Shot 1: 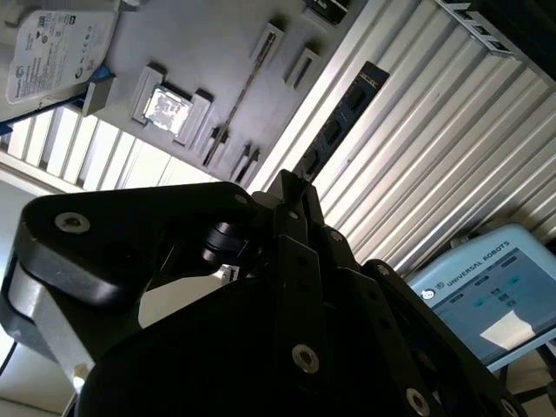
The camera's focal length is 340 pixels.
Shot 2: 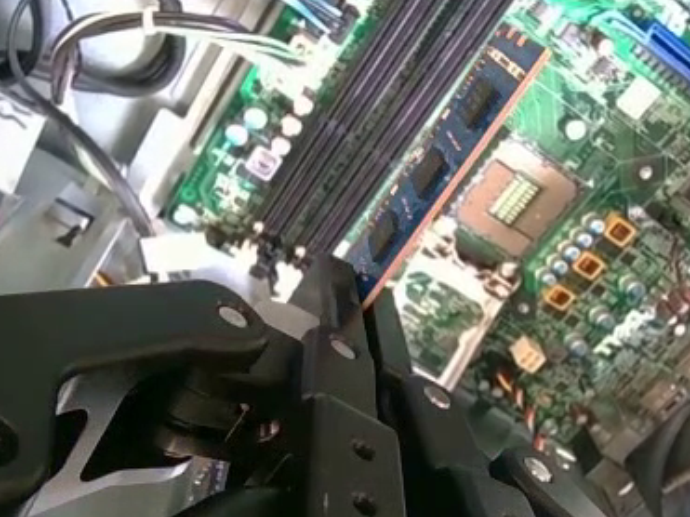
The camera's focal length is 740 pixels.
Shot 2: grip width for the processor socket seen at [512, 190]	0.036 m.
